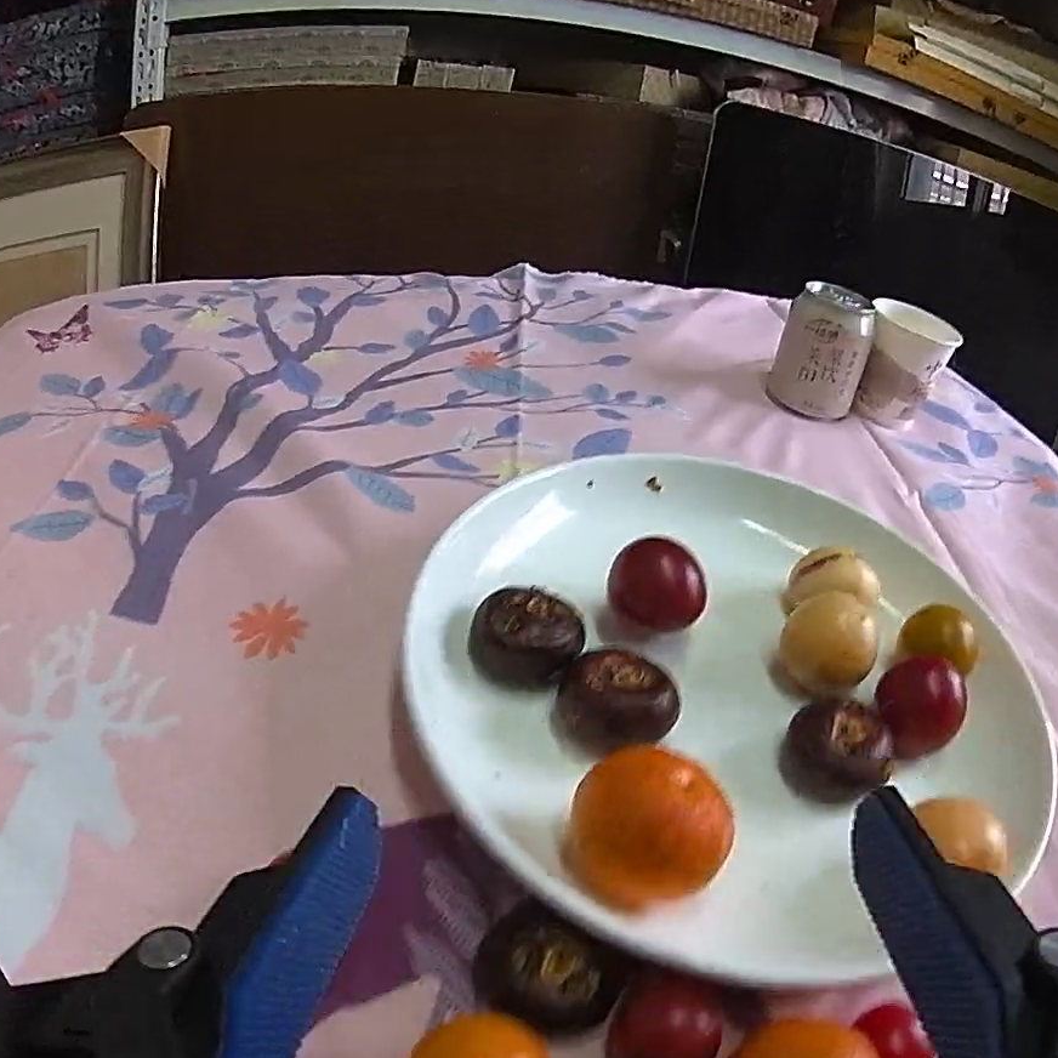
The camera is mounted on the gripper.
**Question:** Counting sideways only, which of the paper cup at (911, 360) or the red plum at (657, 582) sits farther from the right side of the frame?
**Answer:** the red plum

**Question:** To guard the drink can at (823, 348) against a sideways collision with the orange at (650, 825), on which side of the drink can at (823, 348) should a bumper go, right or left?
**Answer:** left

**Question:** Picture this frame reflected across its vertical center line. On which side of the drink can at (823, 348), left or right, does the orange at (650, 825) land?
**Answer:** right

